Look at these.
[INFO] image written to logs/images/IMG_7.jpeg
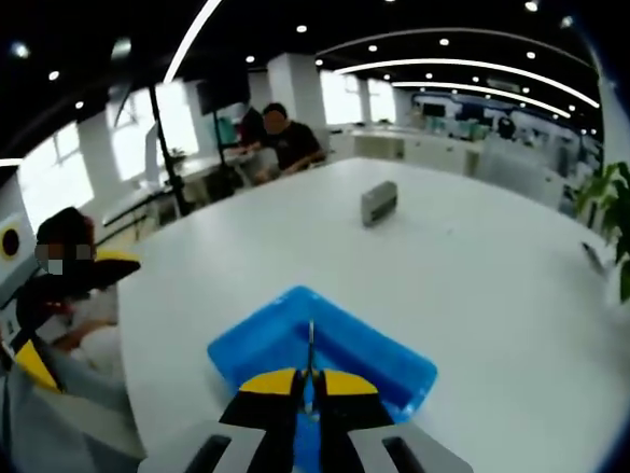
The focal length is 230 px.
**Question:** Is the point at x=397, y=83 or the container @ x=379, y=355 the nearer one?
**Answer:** The container @ x=379, y=355.

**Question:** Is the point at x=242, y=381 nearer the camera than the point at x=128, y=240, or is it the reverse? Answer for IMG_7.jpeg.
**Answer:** The point at x=242, y=381.

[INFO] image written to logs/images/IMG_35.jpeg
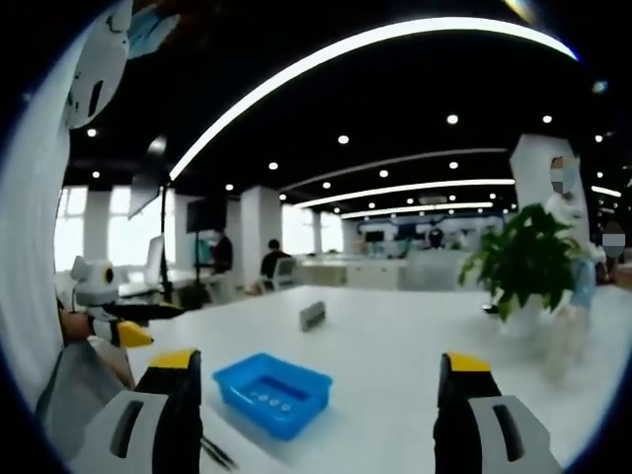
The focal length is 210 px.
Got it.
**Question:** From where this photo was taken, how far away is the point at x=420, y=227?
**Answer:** 4.90 meters.

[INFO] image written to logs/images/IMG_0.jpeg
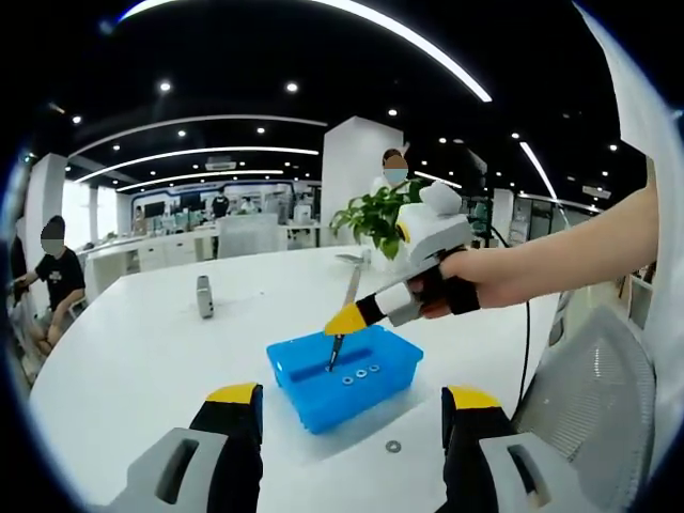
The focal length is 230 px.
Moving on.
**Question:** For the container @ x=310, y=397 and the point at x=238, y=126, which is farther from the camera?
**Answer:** The point at x=238, y=126.

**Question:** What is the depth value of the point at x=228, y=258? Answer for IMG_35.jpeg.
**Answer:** 2.52 meters.

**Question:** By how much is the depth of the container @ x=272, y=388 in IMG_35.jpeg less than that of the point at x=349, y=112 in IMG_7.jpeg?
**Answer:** 4.63 meters.

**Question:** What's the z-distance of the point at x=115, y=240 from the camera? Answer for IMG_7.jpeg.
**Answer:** 2.67 meters.

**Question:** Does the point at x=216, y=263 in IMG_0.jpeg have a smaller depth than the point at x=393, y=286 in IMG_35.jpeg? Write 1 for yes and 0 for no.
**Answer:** 1

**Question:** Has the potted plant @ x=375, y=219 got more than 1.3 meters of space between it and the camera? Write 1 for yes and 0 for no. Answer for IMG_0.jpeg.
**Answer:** 0

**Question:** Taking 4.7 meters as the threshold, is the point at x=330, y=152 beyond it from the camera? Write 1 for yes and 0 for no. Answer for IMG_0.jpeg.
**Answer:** 0

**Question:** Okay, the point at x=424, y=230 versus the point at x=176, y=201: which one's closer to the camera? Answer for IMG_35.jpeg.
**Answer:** The point at x=176, y=201.

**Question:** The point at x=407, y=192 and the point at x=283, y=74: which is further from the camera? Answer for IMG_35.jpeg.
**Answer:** The point at x=407, y=192.

